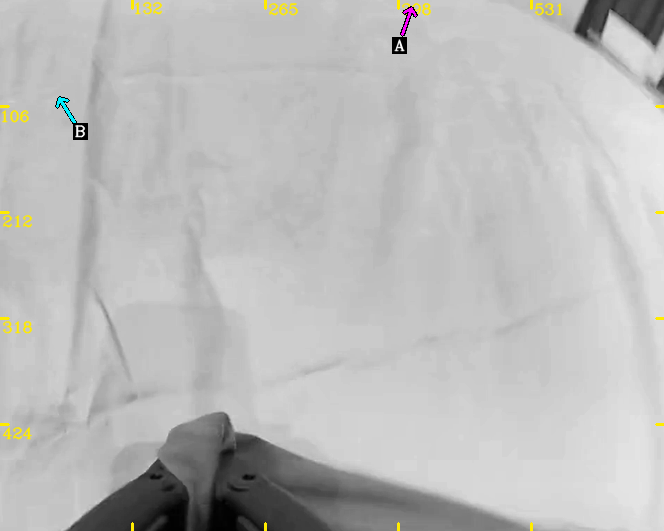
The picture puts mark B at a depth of 218 millimeters.
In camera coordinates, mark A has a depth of 429 millimeters.
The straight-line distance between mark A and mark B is 413 millimeters.
